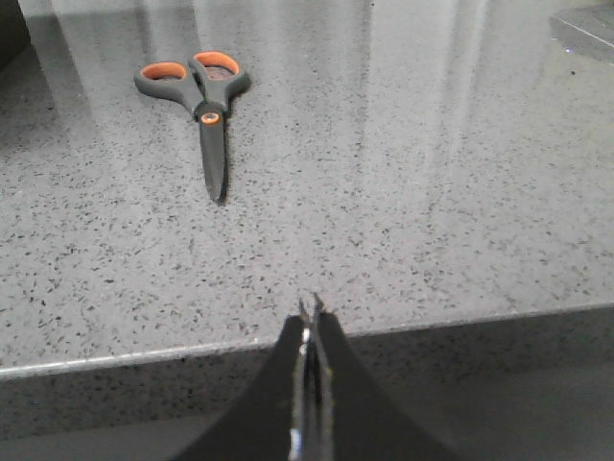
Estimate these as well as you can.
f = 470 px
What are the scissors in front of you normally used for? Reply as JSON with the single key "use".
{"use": "cutting"}
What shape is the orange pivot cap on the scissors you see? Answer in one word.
Round
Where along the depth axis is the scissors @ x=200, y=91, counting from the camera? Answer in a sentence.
The distance from the camera to the scissors @ x=200, y=91 comes out to 31.7 centimetres.
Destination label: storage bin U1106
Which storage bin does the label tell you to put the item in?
The label says to put the item in storage bin U1106.
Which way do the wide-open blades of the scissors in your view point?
The scissors' blades are closed rather than wide open, and they point down toward the bottom of the view.
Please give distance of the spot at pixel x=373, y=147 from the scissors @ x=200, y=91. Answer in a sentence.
In the real scene, the spot at pixel x=373, y=147 and the scissors @ x=200, y=91 are separated by 12.7 centimetres, point to point.
